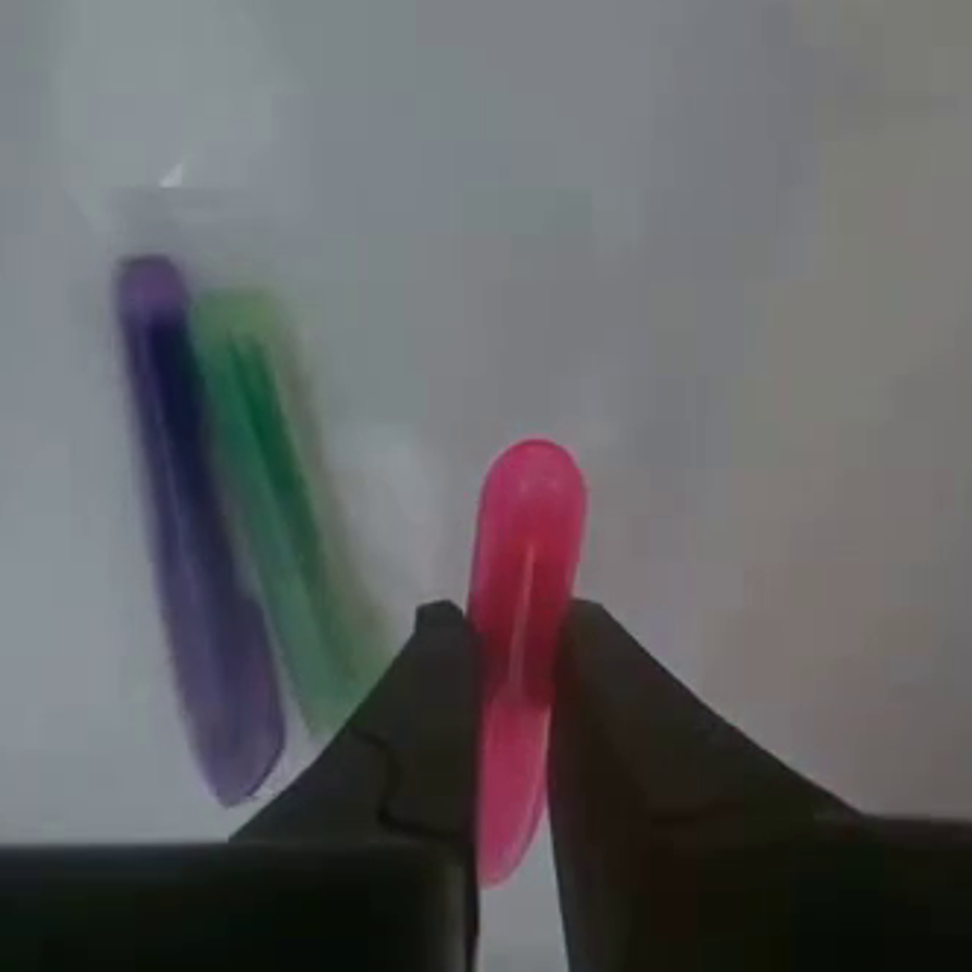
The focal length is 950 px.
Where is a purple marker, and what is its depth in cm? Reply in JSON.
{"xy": [218, 645], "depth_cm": 15.0}
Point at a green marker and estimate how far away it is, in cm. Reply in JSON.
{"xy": [320, 616], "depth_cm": 15.0}
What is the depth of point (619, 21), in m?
0.116
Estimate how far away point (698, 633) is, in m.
0.152
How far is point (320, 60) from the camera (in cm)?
11.8
